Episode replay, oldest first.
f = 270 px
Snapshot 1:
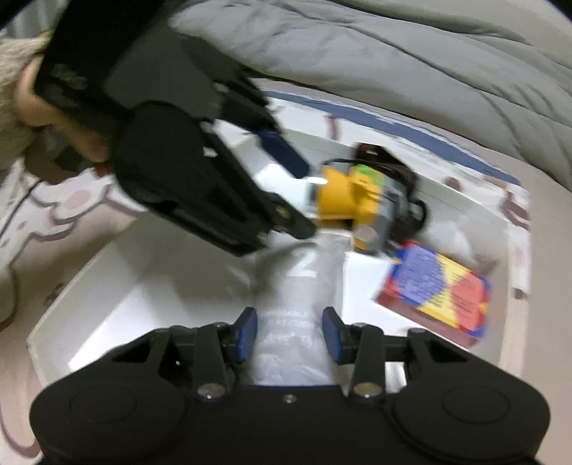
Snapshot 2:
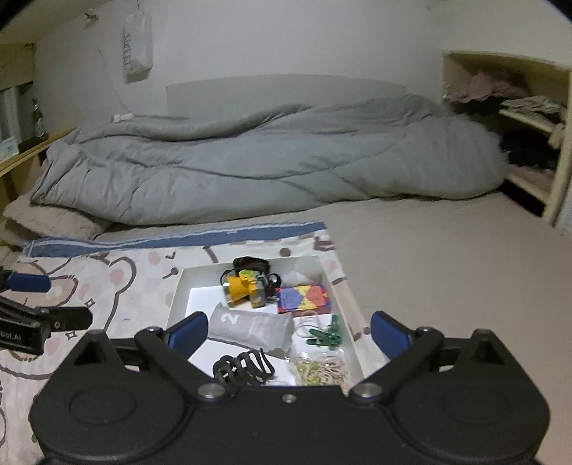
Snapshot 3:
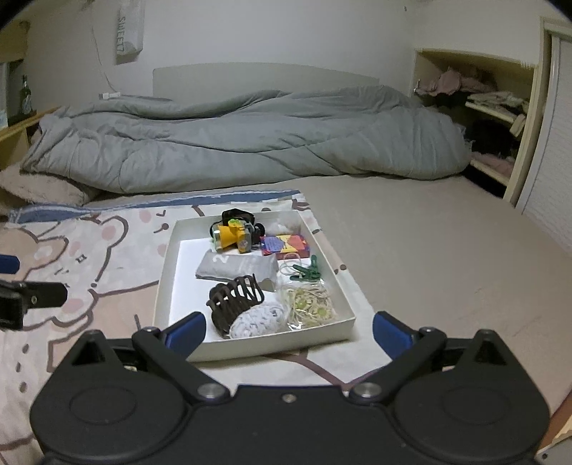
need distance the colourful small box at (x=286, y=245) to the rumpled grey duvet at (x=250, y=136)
472 millimetres
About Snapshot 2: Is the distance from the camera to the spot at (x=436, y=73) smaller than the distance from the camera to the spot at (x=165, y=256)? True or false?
False
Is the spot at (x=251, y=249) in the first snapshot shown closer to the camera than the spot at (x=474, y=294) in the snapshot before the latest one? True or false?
True
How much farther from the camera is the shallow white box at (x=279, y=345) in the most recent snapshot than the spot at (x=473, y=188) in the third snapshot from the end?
76 millimetres
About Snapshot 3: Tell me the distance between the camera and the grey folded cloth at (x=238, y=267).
459 millimetres
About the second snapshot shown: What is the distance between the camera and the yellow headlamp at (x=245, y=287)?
464 millimetres
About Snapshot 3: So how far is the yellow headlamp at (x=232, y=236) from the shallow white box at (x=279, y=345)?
259 millimetres
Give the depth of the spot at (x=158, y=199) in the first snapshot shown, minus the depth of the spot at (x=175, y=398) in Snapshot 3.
44 millimetres
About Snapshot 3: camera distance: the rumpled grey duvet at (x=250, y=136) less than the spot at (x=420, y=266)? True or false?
False
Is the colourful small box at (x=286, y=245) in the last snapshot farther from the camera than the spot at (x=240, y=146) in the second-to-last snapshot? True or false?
False
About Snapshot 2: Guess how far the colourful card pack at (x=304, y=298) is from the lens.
459 millimetres
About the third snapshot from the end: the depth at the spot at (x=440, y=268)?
186 millimetres
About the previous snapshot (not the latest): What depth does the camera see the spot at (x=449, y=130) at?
854 millimetres
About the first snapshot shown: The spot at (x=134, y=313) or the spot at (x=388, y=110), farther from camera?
The spot at (x=388, y=110)
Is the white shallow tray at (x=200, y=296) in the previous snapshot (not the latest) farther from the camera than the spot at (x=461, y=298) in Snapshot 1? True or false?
True
